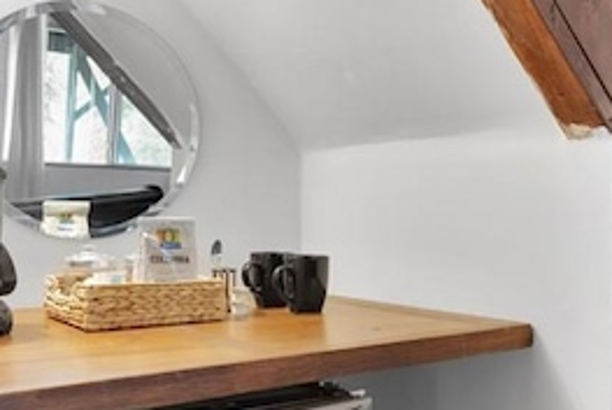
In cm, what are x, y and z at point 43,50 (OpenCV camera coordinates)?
(-50, -30, 157)

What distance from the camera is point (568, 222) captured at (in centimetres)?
117

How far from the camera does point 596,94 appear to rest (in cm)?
108

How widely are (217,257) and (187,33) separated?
1.62 ft

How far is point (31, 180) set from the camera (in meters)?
1.56

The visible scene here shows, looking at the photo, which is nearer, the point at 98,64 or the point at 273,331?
the point at 273,331

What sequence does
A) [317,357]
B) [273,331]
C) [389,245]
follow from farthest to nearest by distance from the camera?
[389,245], [273,331], [317,357]

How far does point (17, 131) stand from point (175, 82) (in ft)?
1.09

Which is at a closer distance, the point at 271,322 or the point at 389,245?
the point at 271,322

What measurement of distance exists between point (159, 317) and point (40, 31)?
66cm

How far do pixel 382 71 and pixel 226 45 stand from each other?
47 centimetres

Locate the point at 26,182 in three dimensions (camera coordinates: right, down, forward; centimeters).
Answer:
(-53, -4, 156)

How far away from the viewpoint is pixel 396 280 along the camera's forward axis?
5.07 ft

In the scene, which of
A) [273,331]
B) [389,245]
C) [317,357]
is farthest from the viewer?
[389,245]

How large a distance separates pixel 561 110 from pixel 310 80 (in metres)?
0.62

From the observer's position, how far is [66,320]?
130 cm

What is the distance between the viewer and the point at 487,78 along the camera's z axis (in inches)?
47.7

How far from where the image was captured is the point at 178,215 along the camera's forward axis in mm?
1707

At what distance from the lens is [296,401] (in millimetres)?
1119

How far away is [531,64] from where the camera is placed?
1.11 metres

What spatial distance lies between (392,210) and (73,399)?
85 centimetres

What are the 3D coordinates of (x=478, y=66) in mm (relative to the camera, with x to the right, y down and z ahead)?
(277, -221, 1203)
